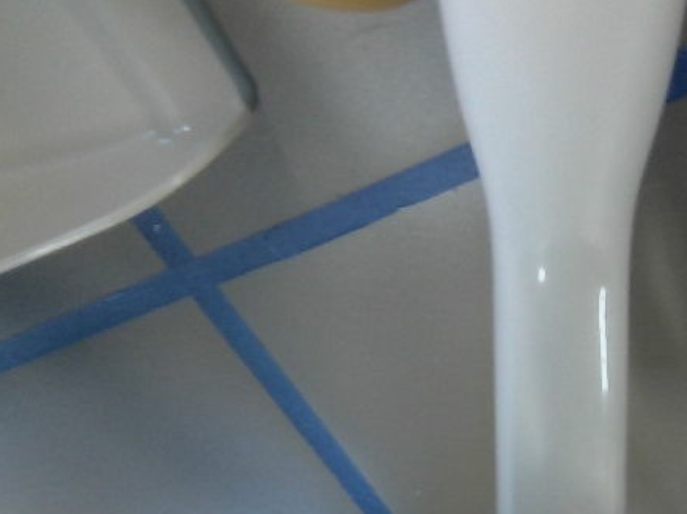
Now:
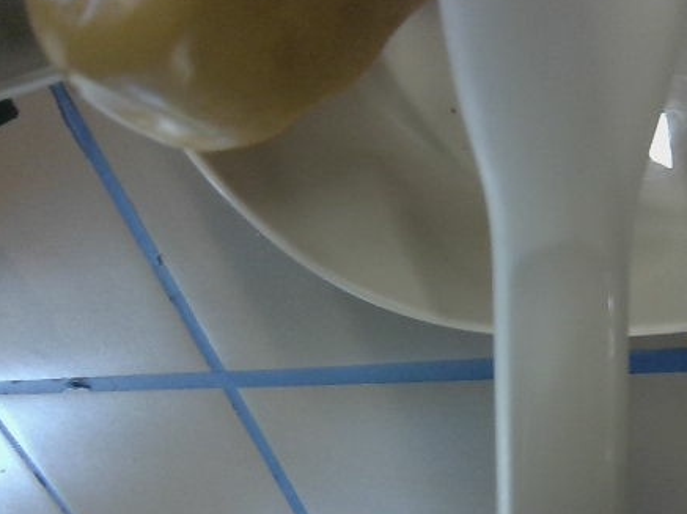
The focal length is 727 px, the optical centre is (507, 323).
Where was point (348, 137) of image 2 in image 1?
out of view
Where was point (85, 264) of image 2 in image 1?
out of view
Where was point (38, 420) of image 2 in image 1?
out of view
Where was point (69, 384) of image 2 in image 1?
out of view
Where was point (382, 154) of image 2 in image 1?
out of view
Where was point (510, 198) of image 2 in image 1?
moved
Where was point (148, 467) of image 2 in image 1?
out of view
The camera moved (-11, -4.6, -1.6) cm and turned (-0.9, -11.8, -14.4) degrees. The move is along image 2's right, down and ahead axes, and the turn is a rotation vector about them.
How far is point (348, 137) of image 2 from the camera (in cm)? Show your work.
In image 1: out of view, so can't triangulate
Depth: about 22.4 cm
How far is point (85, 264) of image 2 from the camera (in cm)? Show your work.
In image 1: out of view, so can't triangulate
Depth: about 35.0 cm
